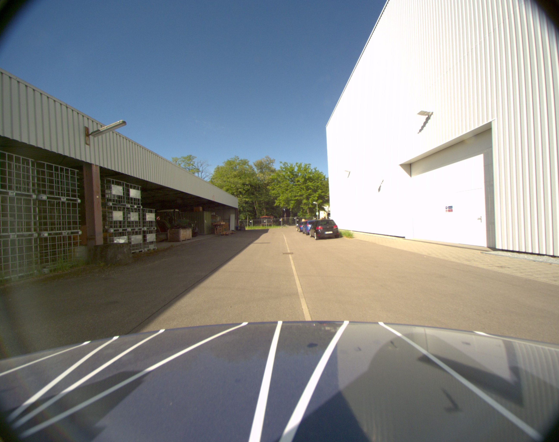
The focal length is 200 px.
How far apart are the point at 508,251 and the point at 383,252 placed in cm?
365

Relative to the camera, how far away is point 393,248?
936cm

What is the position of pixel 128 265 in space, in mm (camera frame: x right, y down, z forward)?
(-5995, 1660, 7726)

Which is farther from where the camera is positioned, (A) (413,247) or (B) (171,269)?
(A) (413,247)

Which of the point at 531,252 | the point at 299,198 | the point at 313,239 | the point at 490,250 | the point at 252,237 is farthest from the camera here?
the point at 299,198

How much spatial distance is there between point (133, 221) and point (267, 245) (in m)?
7.54

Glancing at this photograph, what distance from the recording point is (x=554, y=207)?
5055 millimetres

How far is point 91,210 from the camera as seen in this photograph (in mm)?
7687

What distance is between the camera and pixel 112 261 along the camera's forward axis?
7291mm

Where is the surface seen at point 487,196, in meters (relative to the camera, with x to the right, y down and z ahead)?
(7.69, -1.00, 7.30)

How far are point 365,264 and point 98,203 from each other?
10461 millimetres

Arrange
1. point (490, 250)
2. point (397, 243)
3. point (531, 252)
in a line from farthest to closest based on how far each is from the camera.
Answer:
point (397, 243) → point (490, 250) → point (531, 252)

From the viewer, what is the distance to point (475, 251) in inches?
296

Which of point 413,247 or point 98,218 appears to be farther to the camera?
point 413,247

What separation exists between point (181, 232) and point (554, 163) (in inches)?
730

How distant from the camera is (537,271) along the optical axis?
4.89 m

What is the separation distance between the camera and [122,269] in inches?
285

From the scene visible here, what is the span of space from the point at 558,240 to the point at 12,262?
1584 cm

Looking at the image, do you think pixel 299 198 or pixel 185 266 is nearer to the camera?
pixel 185 266

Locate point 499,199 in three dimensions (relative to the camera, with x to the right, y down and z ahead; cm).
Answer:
(703, -77, 631)

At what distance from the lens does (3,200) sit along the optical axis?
205 inches

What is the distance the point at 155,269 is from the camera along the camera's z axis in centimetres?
713

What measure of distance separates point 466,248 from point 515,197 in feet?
9.93
